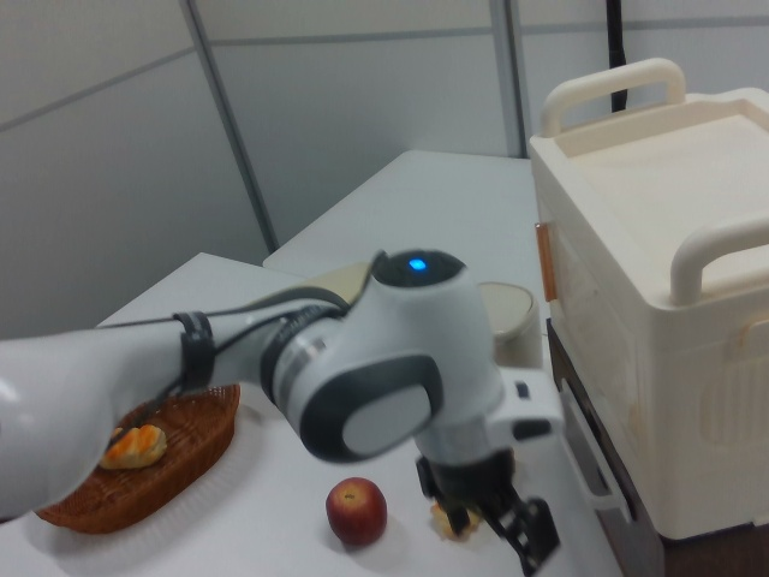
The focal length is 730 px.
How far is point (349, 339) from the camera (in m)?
0.529
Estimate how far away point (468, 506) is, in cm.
69.6
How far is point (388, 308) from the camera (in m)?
0.527
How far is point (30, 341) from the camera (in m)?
0.464
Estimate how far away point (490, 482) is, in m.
0.631
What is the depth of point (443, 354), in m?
0.544
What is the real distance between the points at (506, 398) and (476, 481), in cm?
8.1
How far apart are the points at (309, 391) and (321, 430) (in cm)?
2.9
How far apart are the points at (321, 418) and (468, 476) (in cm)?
17.3
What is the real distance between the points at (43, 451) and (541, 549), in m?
0.424
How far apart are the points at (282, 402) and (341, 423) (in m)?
0.059
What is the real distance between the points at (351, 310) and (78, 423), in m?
0.202
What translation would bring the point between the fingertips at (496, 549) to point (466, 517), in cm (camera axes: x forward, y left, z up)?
2.7, 2.7, 2.4
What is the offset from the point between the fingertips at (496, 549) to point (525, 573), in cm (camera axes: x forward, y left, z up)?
-4.2, -2.1, -0.8
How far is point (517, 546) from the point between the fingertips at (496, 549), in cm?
7.0
